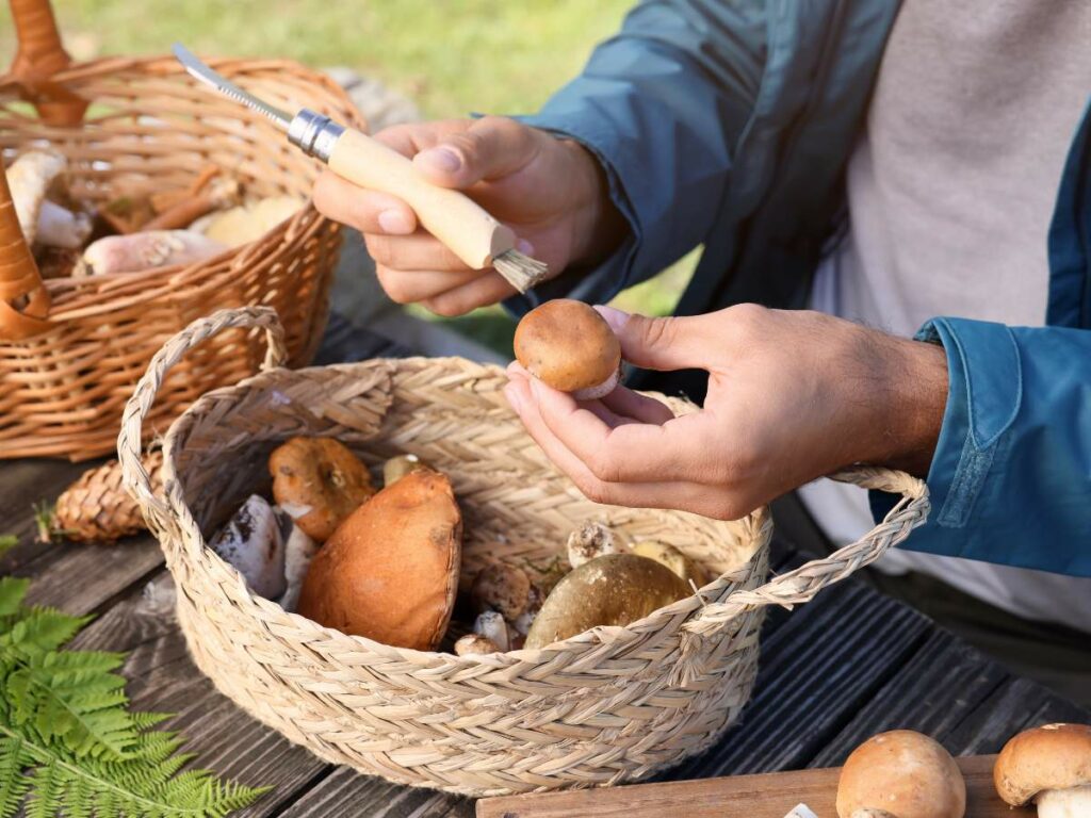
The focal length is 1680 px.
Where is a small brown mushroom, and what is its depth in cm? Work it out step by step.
Position in the image: (604, 598)
Edges: (531, 626), (672, 572)
Apparent span = sqrt((672 - 531)**2 + (626 - 572)**2) = 151 px
Real span ~ 7.1 cm
Depth = focal length * real span / apparent span = 1680 * 7.1 / 151 = 79.0 cm
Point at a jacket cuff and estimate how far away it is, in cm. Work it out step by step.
Position in the image: (966, 430)
Edges: (943, 553), (987, 322)
Apparent span = sqrt((987 - 943)**2 + (553 - 322)**2) = 235 px
Real span ~ 11.2 cm
Depth = focal length * real span / apparent span = 1680 * 11.2 / 235 = 80.1 cm
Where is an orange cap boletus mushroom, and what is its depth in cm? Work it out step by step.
Position in the image: (570, 348)
Edges: (523, 316), (617, 381)
Apparent span = sqrt((617 - 523)**2 + (381 - 316)**2) = 114 px
Real span ~ 5.2 cm
Depth = focal length * real span / apparent span = 1680 * 5.2 / 114 = 76.6 cm
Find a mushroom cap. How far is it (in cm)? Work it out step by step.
Position in the image: (392, 565)
Edges: (344, 631), (449, 480)
Apparent span = sqrt((449 - 344)**2 + (631 - 480)**2) = 184 px
Real span ~ 8.7 cm
Depth = focal length * real span / apparent span = 1680 * 8.7 / 184 = 79.4 cm
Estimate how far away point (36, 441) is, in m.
0.950
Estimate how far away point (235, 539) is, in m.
0.831
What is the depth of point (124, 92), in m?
1.122
